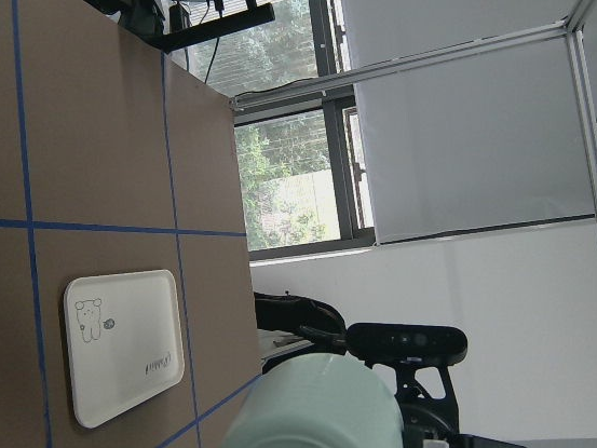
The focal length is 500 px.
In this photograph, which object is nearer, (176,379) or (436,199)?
(176,379)

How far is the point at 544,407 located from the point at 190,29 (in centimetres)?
214.0

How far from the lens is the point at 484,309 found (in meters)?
2.328

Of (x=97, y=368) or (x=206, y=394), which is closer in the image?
(x=97, y=368)

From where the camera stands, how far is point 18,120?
27.22 inches

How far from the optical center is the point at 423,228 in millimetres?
2505

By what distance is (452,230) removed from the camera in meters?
2.460

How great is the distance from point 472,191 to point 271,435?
2.437 meters

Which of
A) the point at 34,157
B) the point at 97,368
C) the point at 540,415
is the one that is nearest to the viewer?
the point at 34,157

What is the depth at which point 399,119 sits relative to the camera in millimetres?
2569

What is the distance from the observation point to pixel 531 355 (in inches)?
89.08

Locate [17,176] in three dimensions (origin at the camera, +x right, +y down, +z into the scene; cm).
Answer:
(-38.2, -6.5, 67.6)

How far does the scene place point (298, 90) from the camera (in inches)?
55.38

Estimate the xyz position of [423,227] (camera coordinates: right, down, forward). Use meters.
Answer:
(0.623, 0.016, 2.505)

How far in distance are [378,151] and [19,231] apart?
6.944 feet

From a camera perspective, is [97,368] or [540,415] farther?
[540,415]

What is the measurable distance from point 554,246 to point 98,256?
206.6 cm

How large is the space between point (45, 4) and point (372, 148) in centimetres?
199.2

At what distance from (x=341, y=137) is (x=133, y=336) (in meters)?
2.075

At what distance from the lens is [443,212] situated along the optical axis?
8.137 ft

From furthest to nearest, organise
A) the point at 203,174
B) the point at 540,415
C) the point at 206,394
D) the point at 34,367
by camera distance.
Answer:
the point at 540,415 > the point at 203,174 > the point at 206,394 > the point at 34,367

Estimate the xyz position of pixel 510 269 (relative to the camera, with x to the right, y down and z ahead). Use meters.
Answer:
(0.968, 0.208, 2.309)

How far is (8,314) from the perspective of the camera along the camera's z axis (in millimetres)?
631
